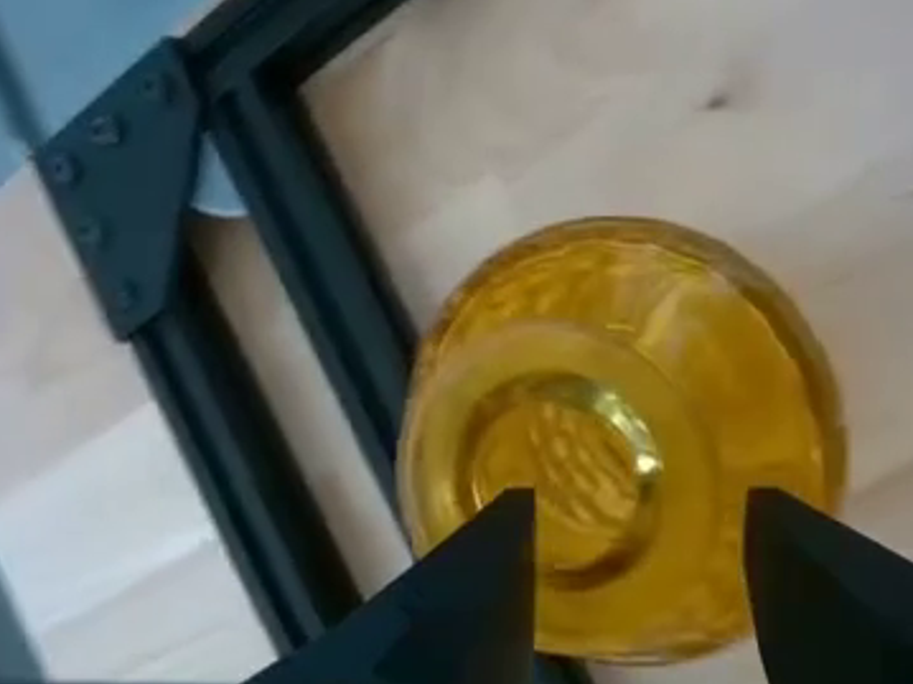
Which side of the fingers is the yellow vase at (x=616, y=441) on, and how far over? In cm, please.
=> Left 0.3 cm.
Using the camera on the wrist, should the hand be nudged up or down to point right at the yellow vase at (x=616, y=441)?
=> Up.
